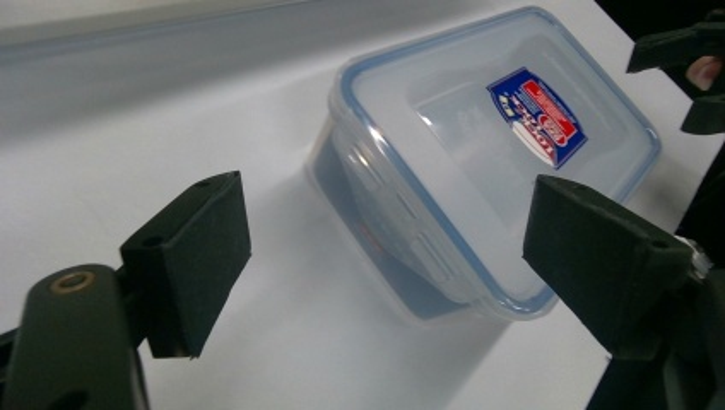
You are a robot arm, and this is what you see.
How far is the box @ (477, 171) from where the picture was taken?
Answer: The estimated depth of the box @ (477, 171) from the camera is 14.9cm.
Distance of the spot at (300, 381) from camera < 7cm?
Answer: nope
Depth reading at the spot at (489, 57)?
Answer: In camera coordinates, the spot at (489, 57) has a depth of 18.9cm.
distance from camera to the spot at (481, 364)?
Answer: From the lens, the spot at (481, 364) is about 19.3cm away.
